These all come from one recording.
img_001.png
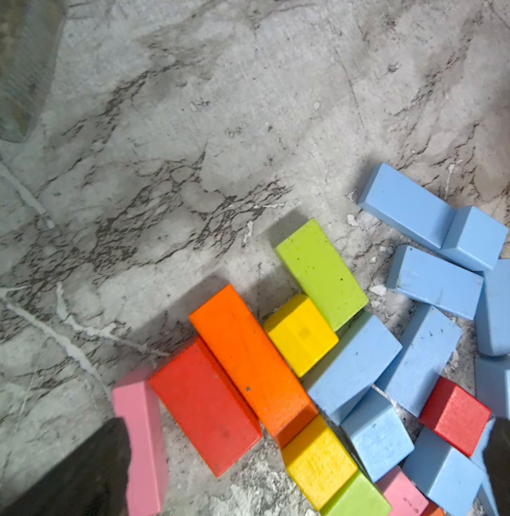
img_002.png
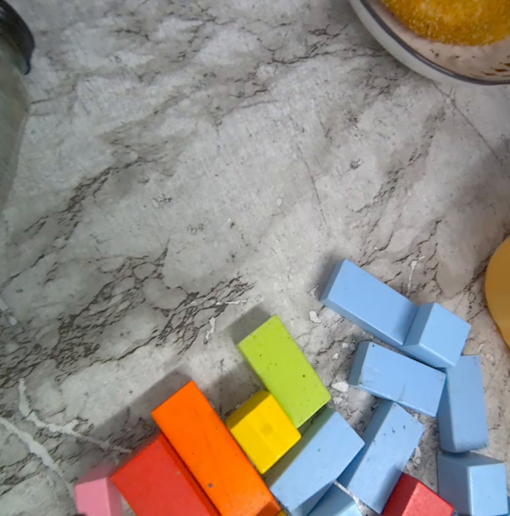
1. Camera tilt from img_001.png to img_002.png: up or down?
up
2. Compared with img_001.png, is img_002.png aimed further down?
no
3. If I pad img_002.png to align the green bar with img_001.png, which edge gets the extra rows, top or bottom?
bottom
